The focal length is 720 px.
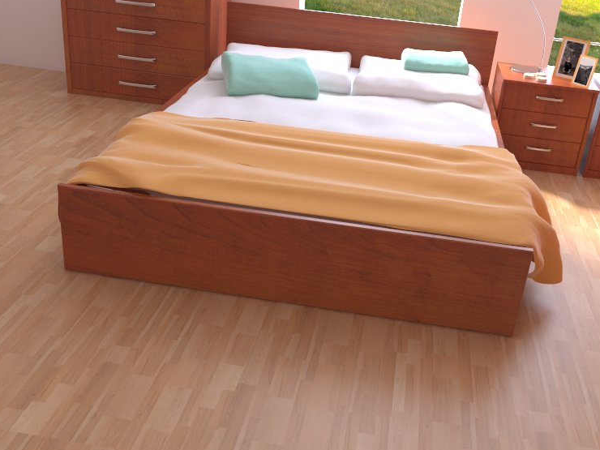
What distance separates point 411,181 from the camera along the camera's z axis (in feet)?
7.72

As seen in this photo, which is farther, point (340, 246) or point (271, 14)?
point (271, 14)

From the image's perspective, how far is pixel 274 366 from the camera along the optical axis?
195 cm

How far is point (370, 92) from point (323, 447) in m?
2.00

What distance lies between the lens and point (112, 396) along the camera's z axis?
1802 millimetres

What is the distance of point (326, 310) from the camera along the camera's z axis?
7.31 feet

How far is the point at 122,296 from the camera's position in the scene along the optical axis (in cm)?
222

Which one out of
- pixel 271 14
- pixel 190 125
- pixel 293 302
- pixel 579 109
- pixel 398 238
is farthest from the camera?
pixel 271 14

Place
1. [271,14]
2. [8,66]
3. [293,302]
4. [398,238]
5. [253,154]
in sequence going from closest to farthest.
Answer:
1. [398,238]
2. [293,302]
3. [253,154]
4. [271,14]
5. [8,66]

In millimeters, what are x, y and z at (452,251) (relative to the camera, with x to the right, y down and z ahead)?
(441, 78, 2073)

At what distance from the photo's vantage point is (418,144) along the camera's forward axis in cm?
262

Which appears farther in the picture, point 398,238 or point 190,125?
point 190,125

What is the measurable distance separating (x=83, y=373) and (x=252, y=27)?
2.49 metres

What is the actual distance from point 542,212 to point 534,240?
0.38 meters

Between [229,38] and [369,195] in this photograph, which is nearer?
[369,195]

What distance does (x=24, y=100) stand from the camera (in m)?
3.88

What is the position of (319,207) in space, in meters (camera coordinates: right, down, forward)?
(0.06, -0.05, 2.16)

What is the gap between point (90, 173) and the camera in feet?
7.46

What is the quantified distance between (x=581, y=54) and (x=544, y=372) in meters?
1.86

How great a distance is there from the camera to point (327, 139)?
8.64ft

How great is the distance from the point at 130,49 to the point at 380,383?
2640 mm

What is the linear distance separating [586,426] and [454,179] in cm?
89

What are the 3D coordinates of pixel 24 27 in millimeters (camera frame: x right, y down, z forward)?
(-1646, -1179, 4370)
